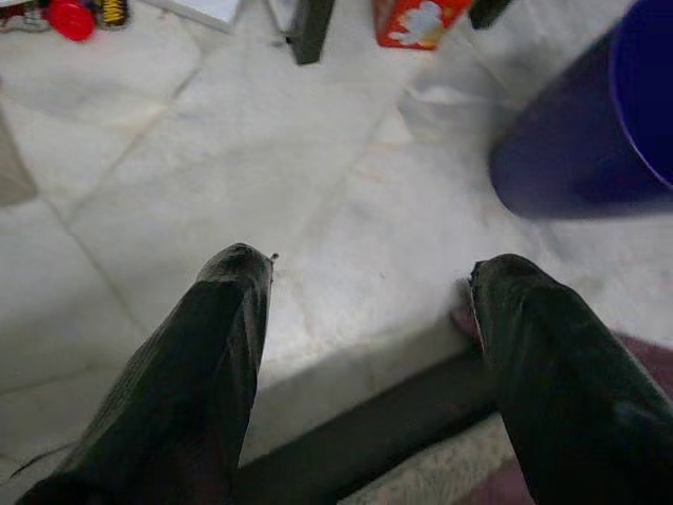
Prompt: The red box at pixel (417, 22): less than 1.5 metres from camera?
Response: Yep

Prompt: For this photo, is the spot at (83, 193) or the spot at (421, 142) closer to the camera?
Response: The spot at (83, 193) is the nearer one.

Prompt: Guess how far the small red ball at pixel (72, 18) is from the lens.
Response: 0.592 metres or so.

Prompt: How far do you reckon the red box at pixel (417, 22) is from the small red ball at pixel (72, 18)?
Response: Estimated: 0.504 metres.

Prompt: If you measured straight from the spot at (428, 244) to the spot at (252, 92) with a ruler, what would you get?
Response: My estimate is 0.374 metres.

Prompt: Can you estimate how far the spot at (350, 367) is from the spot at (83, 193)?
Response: approx 0.461 metres

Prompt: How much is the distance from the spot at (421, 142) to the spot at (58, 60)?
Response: It comes to 0.561 metres.

